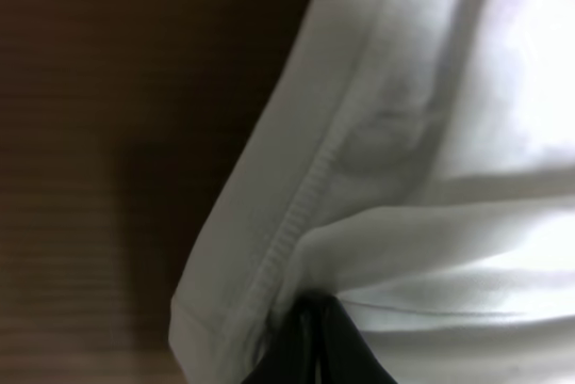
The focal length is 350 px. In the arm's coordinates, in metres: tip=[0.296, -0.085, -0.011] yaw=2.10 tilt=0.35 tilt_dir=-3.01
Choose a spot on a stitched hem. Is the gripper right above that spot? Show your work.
Stitched hem: at (294, 228)
Where the gripper would land: (311, 309)
Offset right in the image ≈ -0.005 m
Offset up in the image ≈ 0.025 m
Image right, in the arm's axes = (cos(yaw), sin(yaw)) = (cos(2.10), sin(2.10)) = (-0.505, 0.863)
Image up, in the arm's axes = (-sin(yaw), cos(yaw)) = (-0.863, -0.505)
Move = offset right * image right + offset up * image up = -0.005 * (-0.505, 0.863) + 0.025 * (-0.863, -0.505) = (-0.019, -0.017) m
Goal = tip + move = (0.296, -0.085) + (-0.019, -0.017) = (0.277, -0.102) m
Length of the move = sqrt((-0.019)^2 + (-0.017)^2) = 0.025 m
Lined up (within 0.02 m)? 0.025 >= 0.02, so no
